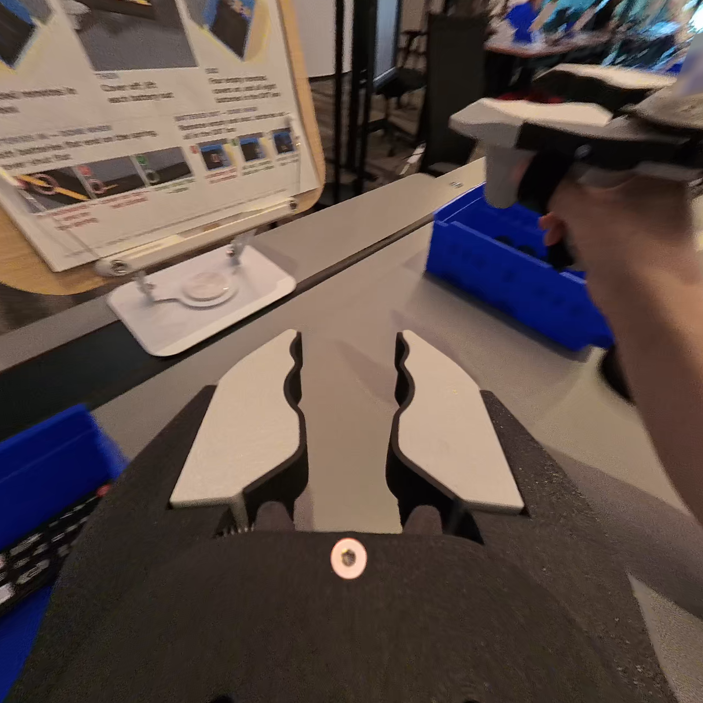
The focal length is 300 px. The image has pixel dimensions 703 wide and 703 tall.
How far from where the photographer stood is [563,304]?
0.392m

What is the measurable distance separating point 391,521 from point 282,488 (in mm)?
244

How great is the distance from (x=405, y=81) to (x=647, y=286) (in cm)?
312.6

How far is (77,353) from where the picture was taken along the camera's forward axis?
359 millimetres

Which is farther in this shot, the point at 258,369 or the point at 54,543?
the point at 54,543

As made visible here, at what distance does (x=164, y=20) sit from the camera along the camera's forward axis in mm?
237

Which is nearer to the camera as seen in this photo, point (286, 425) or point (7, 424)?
point (286, 425)

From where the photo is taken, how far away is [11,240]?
0.218 m

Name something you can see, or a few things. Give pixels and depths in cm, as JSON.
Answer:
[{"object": "black remote", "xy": [34, 540], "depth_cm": 22.4}, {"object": "grey table", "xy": [358, 304], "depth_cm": 45.5}, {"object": "blue box", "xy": [510, 262], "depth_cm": 40.6}]

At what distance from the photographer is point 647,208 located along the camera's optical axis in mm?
174

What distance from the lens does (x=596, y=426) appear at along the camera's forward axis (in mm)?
353

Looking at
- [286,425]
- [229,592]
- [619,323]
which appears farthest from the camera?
[619,323]

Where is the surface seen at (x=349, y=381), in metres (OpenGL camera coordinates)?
(-0.003, -0.037, -0.365)

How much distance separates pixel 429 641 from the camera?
41mm

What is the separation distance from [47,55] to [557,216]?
37.7 cm

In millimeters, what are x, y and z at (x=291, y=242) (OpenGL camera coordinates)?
(-111, 200, -545)

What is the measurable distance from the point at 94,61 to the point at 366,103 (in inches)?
32.40

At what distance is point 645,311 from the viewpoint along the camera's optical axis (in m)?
0.190
